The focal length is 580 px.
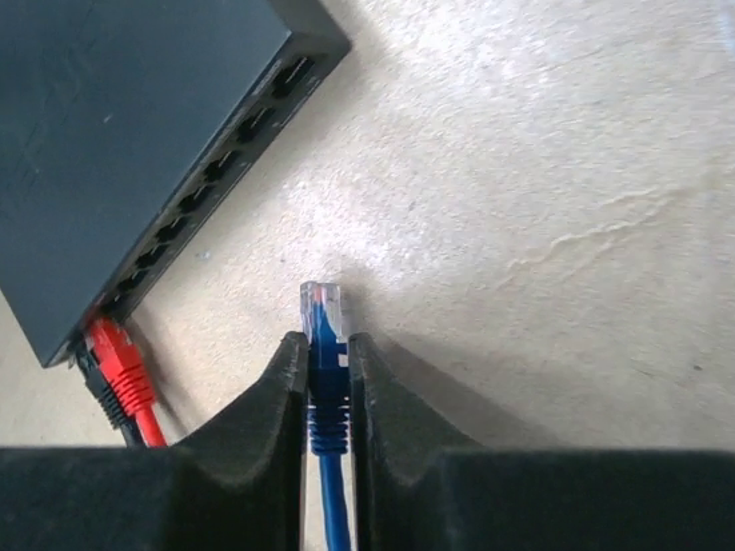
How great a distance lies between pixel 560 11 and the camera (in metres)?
0.116

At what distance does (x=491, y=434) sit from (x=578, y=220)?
5.6 cm

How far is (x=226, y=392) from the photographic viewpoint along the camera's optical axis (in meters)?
0.191

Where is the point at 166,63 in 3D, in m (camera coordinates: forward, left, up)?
(0.141, 0.050, 0.052)

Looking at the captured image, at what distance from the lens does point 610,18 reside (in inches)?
4.42

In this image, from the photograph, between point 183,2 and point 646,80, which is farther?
point 183,2

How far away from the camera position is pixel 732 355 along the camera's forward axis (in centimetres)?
11.4

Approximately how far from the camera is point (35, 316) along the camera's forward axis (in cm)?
19.8

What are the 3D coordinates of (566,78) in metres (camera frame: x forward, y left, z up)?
(0.118, -0.040, 0.040)

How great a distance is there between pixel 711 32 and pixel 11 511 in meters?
0.123

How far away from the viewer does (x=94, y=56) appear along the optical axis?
0.154 metres

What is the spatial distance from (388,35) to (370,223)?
0.147 ft

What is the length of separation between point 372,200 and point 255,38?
47mm

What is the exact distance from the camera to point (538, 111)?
12.2 cm

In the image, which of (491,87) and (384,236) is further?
(384,236)

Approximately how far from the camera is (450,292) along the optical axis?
5.57 inches

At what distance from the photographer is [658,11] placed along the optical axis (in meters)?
0.108

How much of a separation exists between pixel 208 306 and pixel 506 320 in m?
0.099

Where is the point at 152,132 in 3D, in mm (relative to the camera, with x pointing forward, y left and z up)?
(148, 56, 37)

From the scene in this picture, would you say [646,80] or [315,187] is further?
[315,187]

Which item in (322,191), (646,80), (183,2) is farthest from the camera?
(322,191)

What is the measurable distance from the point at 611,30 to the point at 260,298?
114mm

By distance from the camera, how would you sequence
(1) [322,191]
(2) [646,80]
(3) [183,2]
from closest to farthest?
(2) [646,80]
(3) [183,2]
(1) [322,191]
